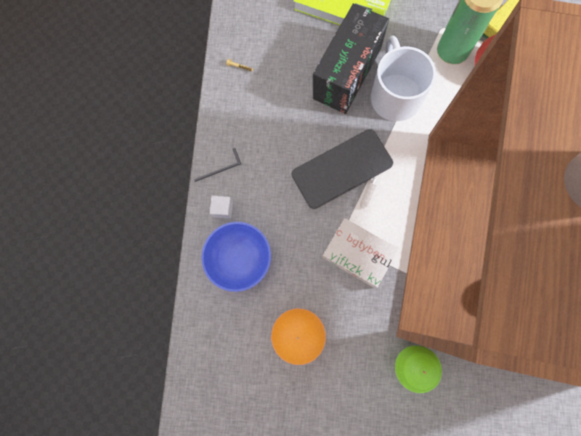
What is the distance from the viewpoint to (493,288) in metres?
0.329

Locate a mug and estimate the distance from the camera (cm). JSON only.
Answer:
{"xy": [402, 81], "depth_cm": 69.4}

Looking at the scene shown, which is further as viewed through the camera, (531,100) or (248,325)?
(248,325)

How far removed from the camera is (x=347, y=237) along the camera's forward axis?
624mm

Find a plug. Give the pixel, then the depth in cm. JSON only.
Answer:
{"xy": [368, 194], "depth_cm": 65.0}

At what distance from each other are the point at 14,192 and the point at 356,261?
1199 mm

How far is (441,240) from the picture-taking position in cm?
63.2

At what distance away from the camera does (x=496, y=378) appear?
0.601 meters

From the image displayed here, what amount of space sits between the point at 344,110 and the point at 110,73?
103.4 centimetres

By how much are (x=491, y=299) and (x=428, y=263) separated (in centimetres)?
30.3

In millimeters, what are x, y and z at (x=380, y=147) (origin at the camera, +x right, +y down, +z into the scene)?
(139, -108, 669)

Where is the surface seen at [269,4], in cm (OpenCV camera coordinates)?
(-3.7, -36.5, 74.0)

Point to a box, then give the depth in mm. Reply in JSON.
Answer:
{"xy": [360, 253], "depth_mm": 618}

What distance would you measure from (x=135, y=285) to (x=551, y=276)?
114.7cm

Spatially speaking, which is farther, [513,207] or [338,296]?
[338,296]

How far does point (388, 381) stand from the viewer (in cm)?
60.7

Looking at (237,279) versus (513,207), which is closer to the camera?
(513,207)

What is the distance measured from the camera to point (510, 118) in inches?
14.01

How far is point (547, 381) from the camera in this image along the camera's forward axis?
0.598 metres

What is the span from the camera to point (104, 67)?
55.60 inches
